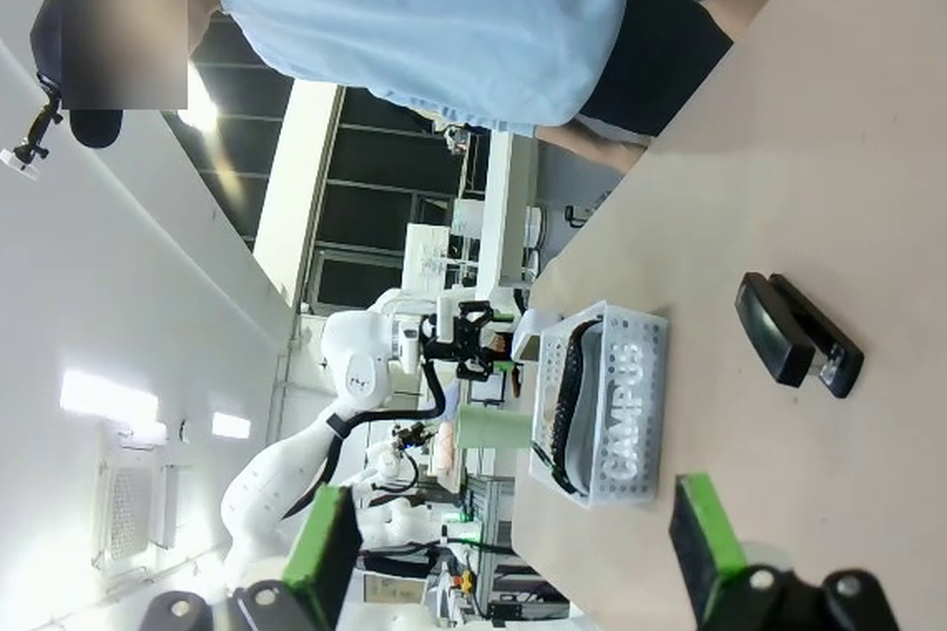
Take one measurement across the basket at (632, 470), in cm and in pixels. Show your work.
Physical size ≈ 20.5 cm
Edge pixels: (591, 505), (606, 302)
Size in pixels = sqrt((606 - 591)^2 + (505 - 302)^2) = 204 px
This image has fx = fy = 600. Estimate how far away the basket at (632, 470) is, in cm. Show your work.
Distance from the camera = focal length * physical size / size in pixels = 600 * 20.5 / 204 = 60.3 cm
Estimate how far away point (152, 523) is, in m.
2.938
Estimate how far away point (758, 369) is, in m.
0.431
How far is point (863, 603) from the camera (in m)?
0.088
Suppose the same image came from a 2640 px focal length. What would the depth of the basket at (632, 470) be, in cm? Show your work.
Distance from the camera = focal length * physical size / size in pixels = 2640 * 20.5 / 204 = 265.3 cm
